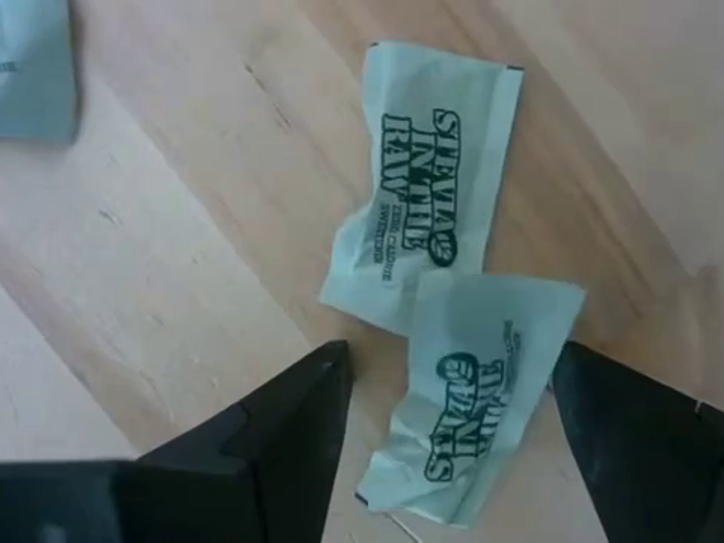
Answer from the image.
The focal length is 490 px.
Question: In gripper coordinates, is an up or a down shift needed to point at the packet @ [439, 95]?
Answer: up

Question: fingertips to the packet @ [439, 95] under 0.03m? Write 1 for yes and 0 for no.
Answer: 0

